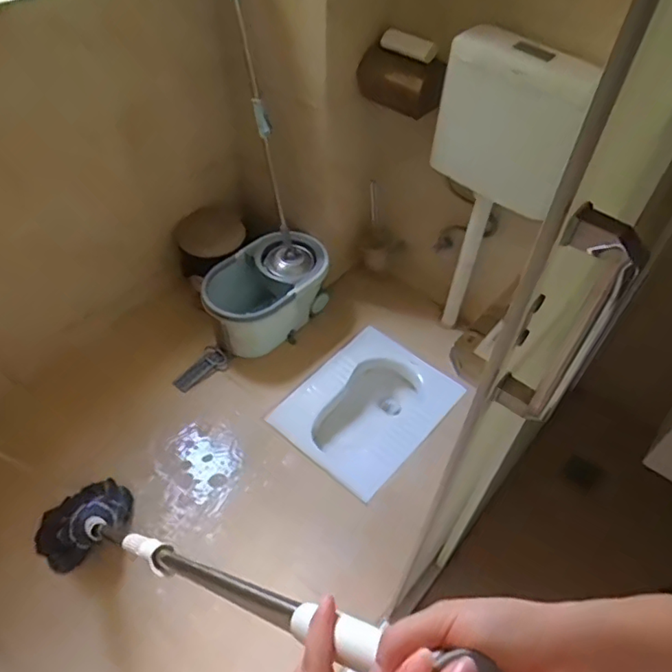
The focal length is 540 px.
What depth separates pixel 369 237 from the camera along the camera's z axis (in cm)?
183.5

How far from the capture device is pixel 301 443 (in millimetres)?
1587

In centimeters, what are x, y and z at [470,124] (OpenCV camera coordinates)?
(32.6, -51.5, 132.2)

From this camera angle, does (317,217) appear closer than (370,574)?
No

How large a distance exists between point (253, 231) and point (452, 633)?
169.7cm

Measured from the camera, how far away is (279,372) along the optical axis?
1794mm

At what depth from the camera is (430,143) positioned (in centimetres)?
145.5

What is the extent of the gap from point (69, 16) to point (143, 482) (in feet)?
3.964

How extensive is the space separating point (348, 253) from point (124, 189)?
2.465 feet

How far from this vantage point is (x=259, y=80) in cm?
153.4

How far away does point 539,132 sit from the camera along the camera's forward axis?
117.7 centimetres

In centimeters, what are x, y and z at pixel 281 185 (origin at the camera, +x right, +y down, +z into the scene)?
(-17.7, -48.6, 176.2)

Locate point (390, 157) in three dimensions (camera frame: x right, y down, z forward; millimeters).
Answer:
(158, -517, 1573)

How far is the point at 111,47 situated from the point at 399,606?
1577 millimetres

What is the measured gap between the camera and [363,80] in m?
1.463

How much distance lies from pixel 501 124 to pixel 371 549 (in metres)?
1.118

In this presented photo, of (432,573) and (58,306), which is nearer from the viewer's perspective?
(432,573)

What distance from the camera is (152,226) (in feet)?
5.695

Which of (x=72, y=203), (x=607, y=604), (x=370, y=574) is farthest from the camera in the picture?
(x=72, y=203)

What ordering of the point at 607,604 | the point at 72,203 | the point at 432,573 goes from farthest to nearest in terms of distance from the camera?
the point at 72,203, the point at 432,573, the point at 607,604

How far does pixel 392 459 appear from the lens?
1.602 meters

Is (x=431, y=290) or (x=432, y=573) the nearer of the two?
(x=432, y=573)

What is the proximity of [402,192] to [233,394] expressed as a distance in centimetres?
80.7
